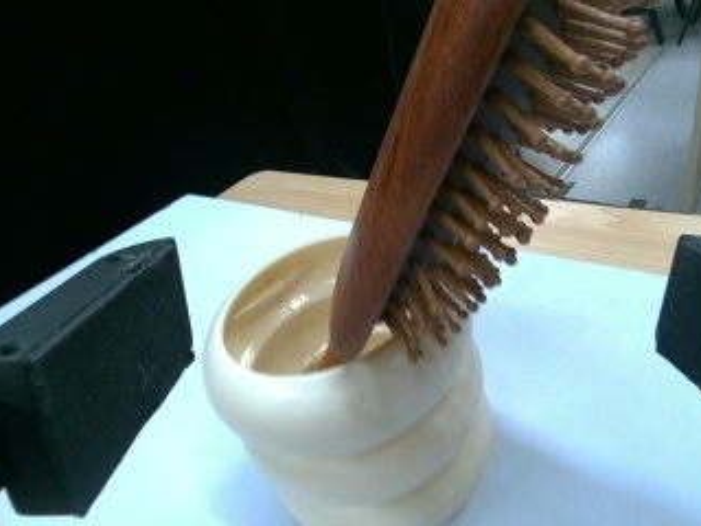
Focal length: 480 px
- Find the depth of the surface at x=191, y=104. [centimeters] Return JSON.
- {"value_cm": 120.3}
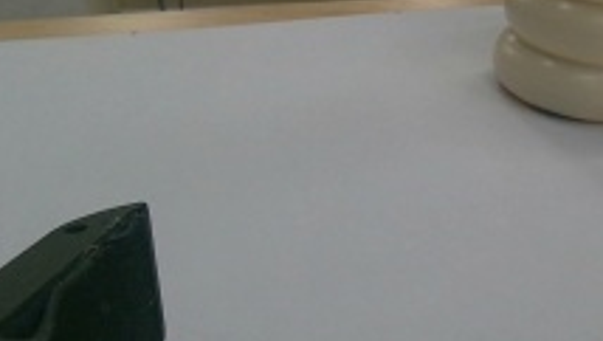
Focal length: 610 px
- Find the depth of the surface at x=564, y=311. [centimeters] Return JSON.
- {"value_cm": 19.8}
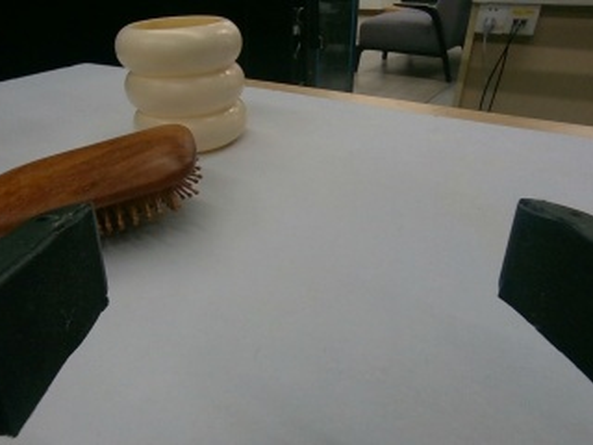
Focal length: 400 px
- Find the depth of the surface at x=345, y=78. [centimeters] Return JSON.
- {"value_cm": 215.9}
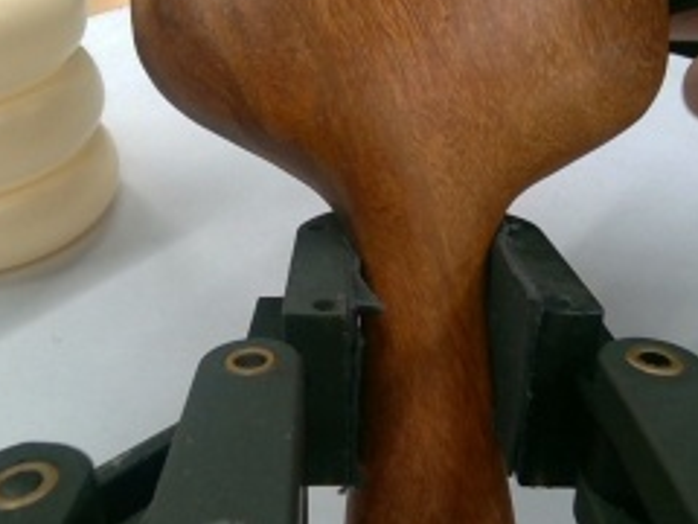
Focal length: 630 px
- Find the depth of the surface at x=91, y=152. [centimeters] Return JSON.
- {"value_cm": 24.1}
